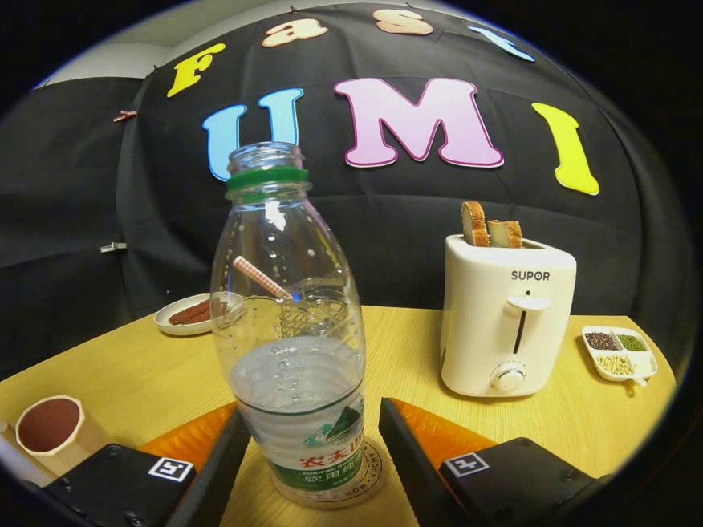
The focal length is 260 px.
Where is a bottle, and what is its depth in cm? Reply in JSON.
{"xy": [289, 338], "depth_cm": 8.5}
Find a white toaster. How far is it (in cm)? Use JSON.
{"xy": [506, 283], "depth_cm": 14.9}
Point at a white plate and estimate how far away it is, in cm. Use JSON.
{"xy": [197, 327], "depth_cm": 45.2}
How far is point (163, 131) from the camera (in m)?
0.637
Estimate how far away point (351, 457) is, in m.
0.111
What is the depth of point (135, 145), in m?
0.695
